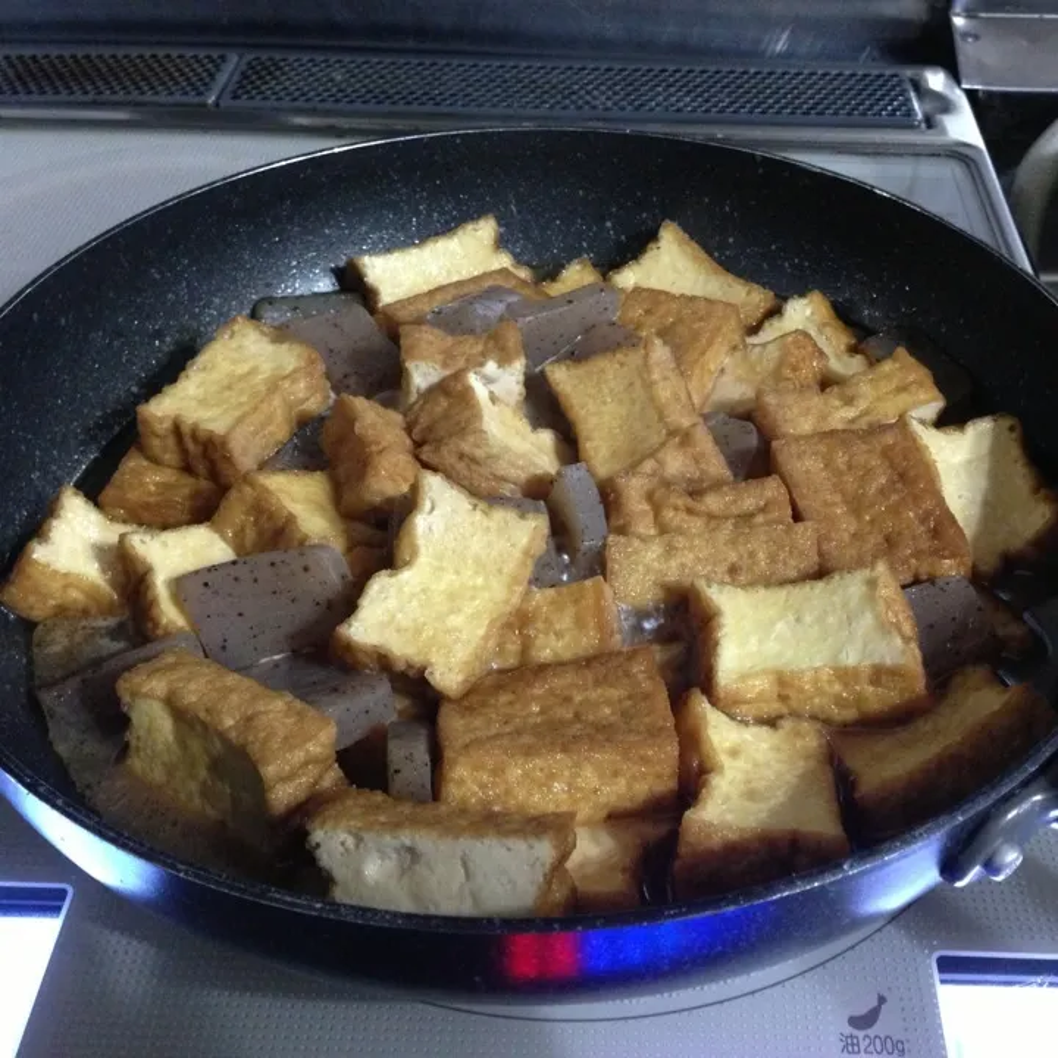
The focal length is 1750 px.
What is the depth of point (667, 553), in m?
0.42
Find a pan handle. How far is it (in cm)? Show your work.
Location: (1007, 833)
Opposite edges: (954, 885), (1057, 783)
Size in the image = √((1057 - 954)² + (885 - 783)²) = 145 px
Real size ≈ 2.8 cm
Distance = focal length · real size / size in the image = 1750 · 2.8 / 145 = 33.8 cm
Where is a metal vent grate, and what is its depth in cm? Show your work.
Location: (567, 90)
Opposite edges: (232, 78), (914, 102)
Size in the image = √((914 - 232)² + (102 - 78)²) = 682 px
Real size ≈ 23.8 cm
Distance = focal length · real size / size in the image = 1750 · 23.8 / 682 = 61.1 cm
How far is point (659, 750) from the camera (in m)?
0.38
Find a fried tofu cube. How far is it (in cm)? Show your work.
Location: (441, 857)
Opposite edges: (309, 842), (567, 875)
Size in the image = √((567 - 309)² + (875 - 842)²) = 260 px
Real size ≈ 5.2 cm
Distance = focal length · real size / size in the image = 1750 · 5.2 / 260 = 35.0 cm
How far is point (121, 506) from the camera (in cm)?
45.6
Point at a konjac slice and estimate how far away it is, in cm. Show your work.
Location: (268, 603)
Opposite edges: (191, 620), (354, 584)
Size in the image = √((354 - 191)² + (620 - 584)²) = 167 px
Real size ≈ 3.9 cm
Distance = focal length · real size / size in the image = 1750 · 3.9 / 167 = 40.9 cm
